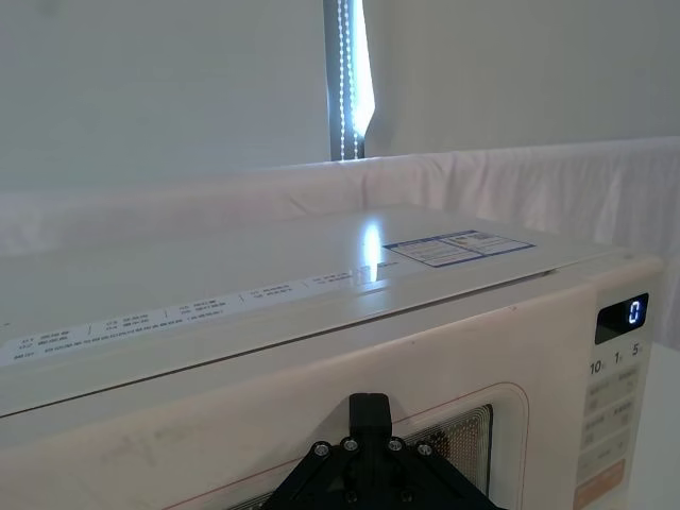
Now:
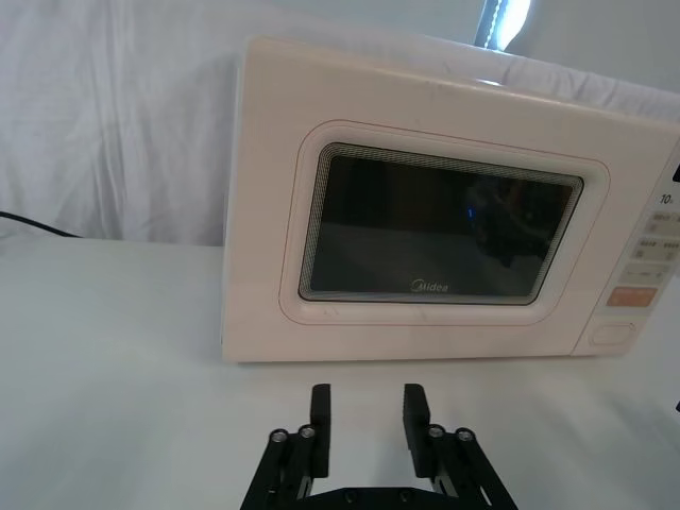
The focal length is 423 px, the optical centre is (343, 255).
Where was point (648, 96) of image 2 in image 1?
[523, 157]
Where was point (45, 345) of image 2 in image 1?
out of view
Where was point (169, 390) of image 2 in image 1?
out of view
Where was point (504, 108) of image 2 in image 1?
[304, 398]
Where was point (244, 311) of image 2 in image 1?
out of view
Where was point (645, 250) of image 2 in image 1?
[594, 431]
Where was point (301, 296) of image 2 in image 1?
out of view
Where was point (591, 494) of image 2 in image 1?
out of view
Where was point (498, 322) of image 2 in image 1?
out of view
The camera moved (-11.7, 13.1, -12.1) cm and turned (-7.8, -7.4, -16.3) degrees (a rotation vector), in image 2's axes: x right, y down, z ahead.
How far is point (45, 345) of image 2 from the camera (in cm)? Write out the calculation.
Same point in image 1: out of view, so can't triangulate
Depth by eye ≈ 33.8 cm
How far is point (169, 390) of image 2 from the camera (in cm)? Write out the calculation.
Same point in image 1: out of view, so can't triangulate
Depth by eye ≈ 31.8 cm
